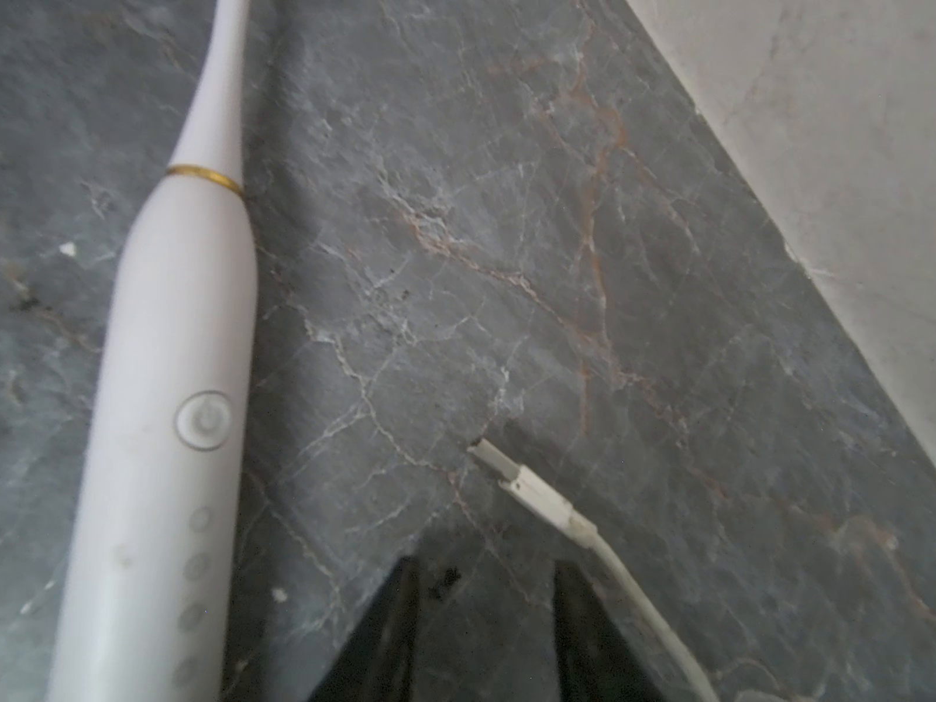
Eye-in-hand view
Question: Relative to where the hand is now, is the white toothbrush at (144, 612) left or right?
Answer: Hmm, left.

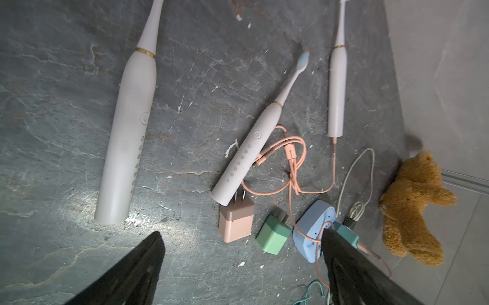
Question: Relative to where the hand is now, is the white electric toothbrush at (226, 186) left or right?
Answer: Hmm, left.

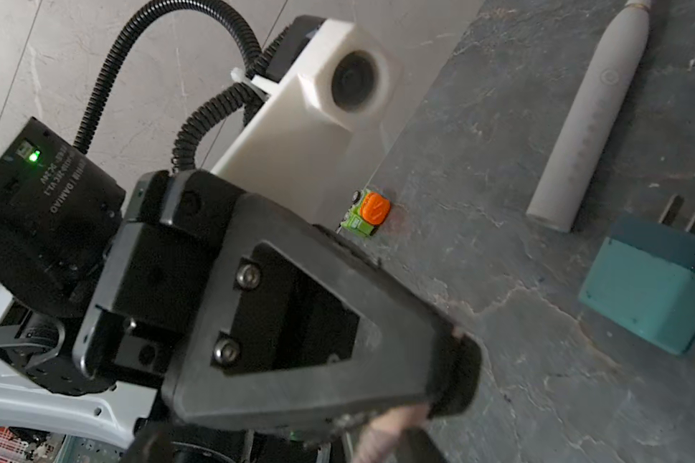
Question: Relative to where the hand is now, is the teal charging adapter left or right?
Answer: Hmm, right.

